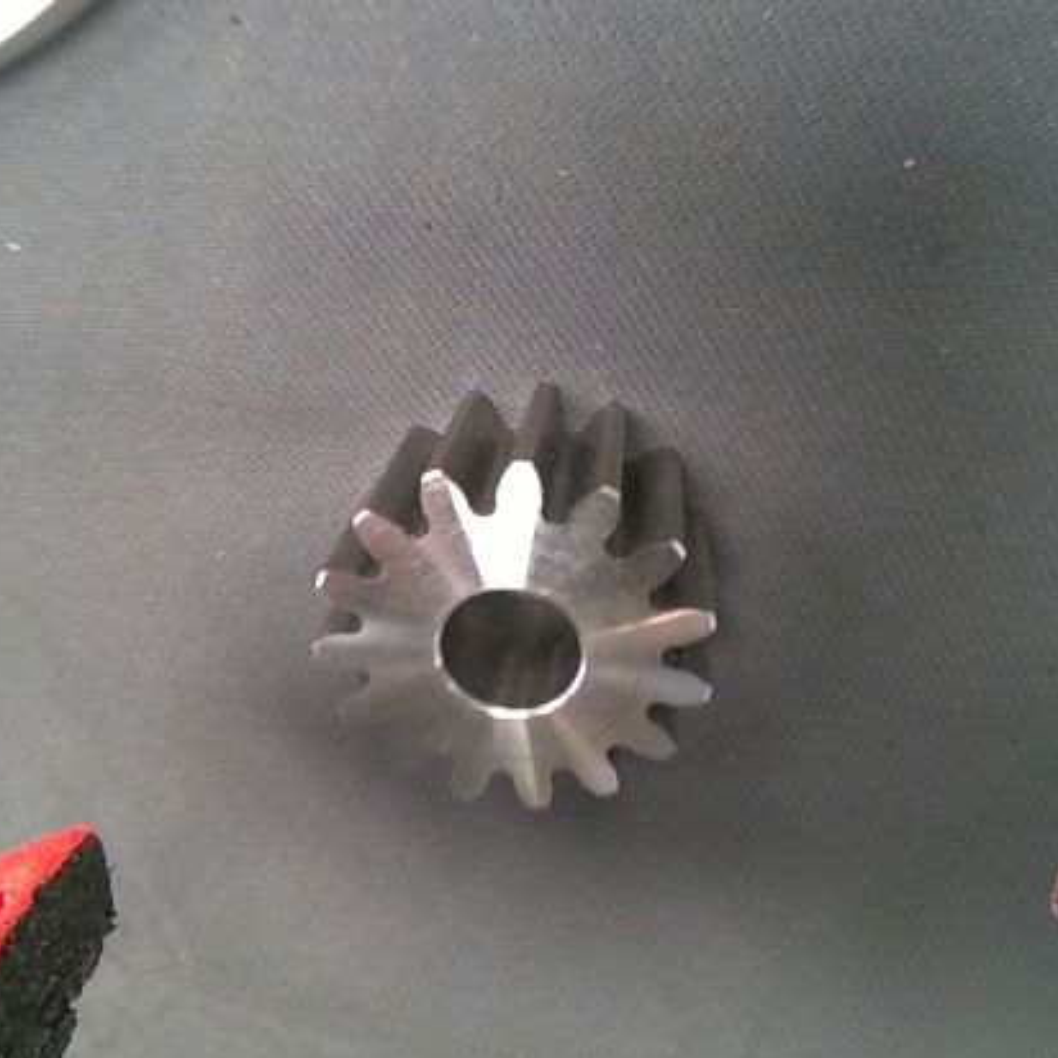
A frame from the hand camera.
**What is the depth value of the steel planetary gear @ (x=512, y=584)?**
Close to 99 millimetres.

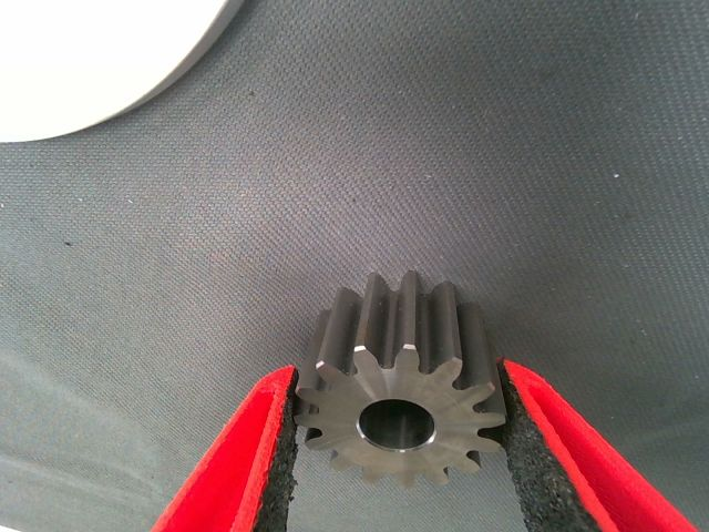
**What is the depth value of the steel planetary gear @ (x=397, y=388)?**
Close to 77 millimetres.

